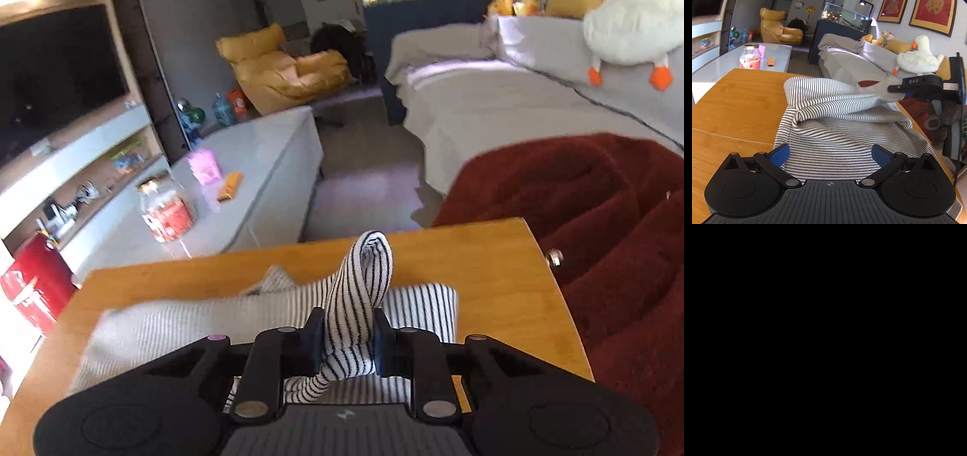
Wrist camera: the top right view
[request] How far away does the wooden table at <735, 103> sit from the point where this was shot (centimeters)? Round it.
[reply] 20 cm
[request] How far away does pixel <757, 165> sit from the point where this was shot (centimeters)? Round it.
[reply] 8 cm
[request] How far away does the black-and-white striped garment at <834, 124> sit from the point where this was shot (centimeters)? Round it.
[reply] 22 cm
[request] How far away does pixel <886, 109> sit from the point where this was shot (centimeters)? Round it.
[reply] 28 cm
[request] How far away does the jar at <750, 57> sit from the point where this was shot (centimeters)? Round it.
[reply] 50 cm
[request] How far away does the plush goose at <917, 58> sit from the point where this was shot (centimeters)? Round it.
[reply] 92 cm
